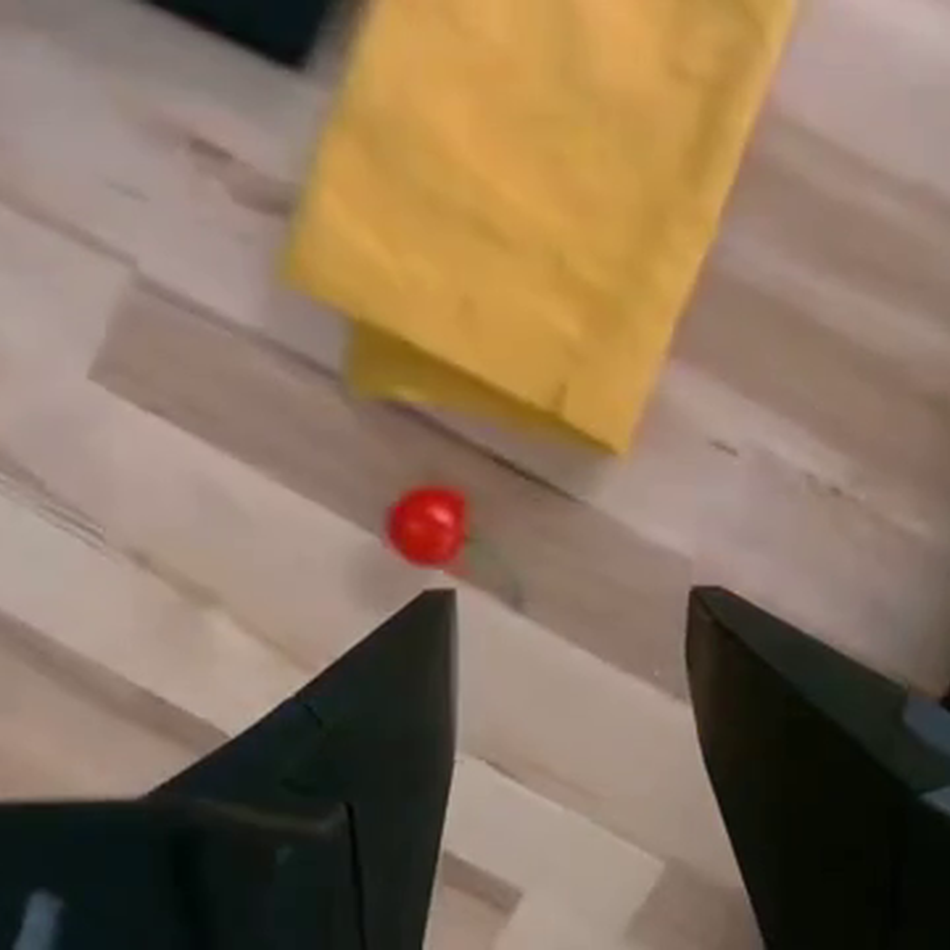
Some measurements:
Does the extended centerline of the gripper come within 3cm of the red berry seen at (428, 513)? nope
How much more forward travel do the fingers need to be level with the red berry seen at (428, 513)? It's 15.3cm.
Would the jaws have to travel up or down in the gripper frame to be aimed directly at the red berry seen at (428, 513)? You'd move down.
